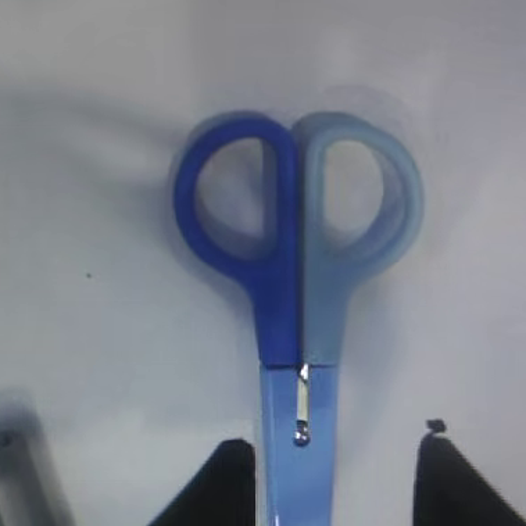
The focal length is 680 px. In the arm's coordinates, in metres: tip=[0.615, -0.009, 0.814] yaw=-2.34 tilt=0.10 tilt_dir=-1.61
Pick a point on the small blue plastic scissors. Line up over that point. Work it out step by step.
Small blue plastic scissors: at (296, 343)
Spot straight below the gripper: (322, 388)
Offset right in the image ~ -0.006 m
Offset up in the image ~ 0.012 m
Image right, in the arm's axes = (cos(yaw), sin(yaw)) = (cos(-2.34), sin(-2.34)) = (-0.696, -0.718)
Image up, in the arm's axes = (-sin(yaw), cos(yaw)) = (0.718, -0.696)
Move = offset right * image right + offset up * image up = -0.006 * (-0.696, -0.718) + 0.012 * (0.718, -0.696) = (0.013, -0.004) m
Goal = tip + move = (0.615, -0.009) + (0.013, -0.004) = (0.628, -0.013) m
Distance to move = sqrt(0.013**2 + (-0.004)**2) = 0.014 m
Lined up already (within 0.02 m)? 0.014 < 0.02, so yes
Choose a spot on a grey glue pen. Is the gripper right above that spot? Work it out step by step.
Grey glue pen: at (15, 516)
Spot straight below the gripper: (322, 388)
Offset right in the image ~ -0.070 m
Offset up in the image ~ -0.026 m
Image right, in the arm's axes = (cos(yaw), sin(yaw)) = (cos(-2.34), sin(-2.34)) = (-0.696, -0.718)
Image up, in the arm's axes = (-sin(yaw), cos(yaw)) = (0.718, -0.696)
Move = offset right * image right + offset up * image up = -0.070 * (-0.696, -0.718) + (-0.026) * (0.718, -0.696) = (0.030, 0.068) m
Goal = tip + move = (0.615, -0.009) + (0.030, 0.068) = (0.645, 0.059) m
Distance to move = sqrt(0.030**2 + 0.068**2) = 0.074 m
Lined up (within 0.02 m)? 0.074 >= 0.02, so no
